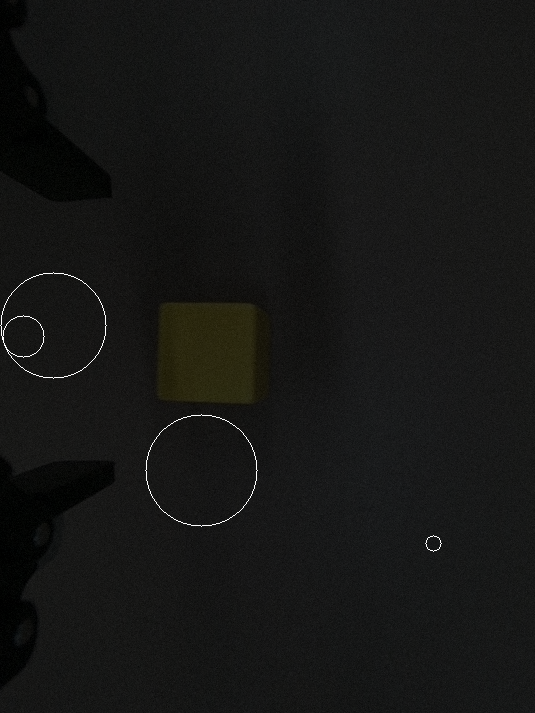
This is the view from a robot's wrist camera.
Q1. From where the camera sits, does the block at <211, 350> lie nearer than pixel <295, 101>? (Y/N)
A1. Y.

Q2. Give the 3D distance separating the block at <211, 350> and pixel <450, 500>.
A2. That's roughly 156 millimetres.

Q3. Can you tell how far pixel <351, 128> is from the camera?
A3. Maybe 260 millimetres.

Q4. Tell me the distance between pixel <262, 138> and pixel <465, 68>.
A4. I get 121 millimetres.

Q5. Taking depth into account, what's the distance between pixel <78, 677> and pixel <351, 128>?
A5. About 379 millimetres apart.

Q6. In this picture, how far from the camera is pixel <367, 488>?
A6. 254 millimetres or so.

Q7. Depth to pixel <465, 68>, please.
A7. It's 250 millimetres away.

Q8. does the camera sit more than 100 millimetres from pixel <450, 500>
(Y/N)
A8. Y.

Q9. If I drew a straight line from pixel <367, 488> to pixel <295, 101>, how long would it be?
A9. Looks like 232 millimetres.

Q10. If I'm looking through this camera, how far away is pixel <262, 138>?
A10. It's about 268 millimetres away.

